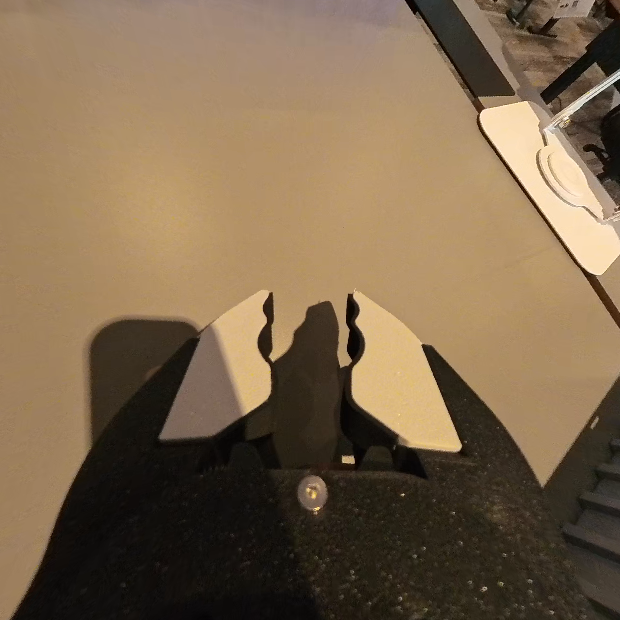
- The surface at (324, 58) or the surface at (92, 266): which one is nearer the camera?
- The surface at (92, 266) is in front.
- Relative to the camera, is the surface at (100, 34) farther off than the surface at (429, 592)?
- yep
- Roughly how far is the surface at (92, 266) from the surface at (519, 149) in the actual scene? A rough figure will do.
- Estimated: 43 centimetres.
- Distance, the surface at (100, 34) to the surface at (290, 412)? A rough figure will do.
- 27 centimetres
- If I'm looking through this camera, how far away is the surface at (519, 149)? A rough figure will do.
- The camera is 30 centimetres from the surface at (519, 149).
